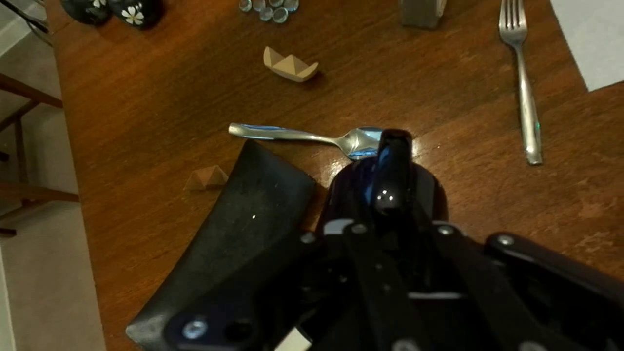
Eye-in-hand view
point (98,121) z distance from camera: 51 cm
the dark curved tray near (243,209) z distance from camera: 39 cm
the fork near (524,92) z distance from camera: 35 cm
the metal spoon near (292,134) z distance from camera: 41 cm
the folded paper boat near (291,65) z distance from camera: 41 cm
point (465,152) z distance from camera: 36 cm
